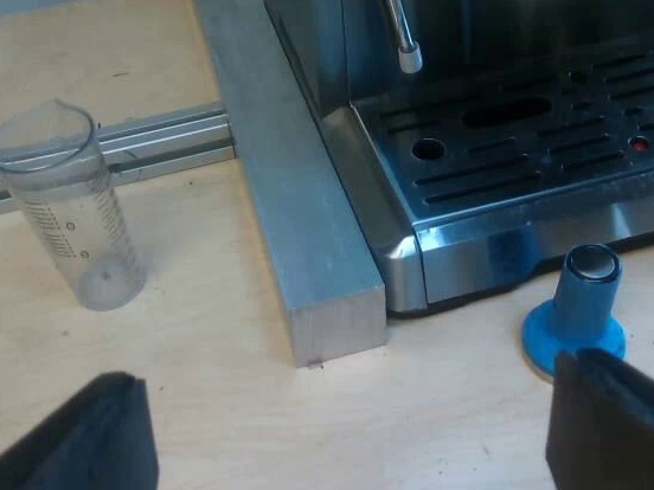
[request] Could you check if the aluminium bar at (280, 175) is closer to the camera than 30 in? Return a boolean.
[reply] true
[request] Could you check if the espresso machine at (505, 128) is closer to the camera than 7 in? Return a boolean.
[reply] false
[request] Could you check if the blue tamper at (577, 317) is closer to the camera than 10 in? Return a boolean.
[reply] false
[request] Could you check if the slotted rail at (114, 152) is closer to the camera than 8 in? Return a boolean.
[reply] false
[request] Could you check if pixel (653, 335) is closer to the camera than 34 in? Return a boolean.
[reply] true
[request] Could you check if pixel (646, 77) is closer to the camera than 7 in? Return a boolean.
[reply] false
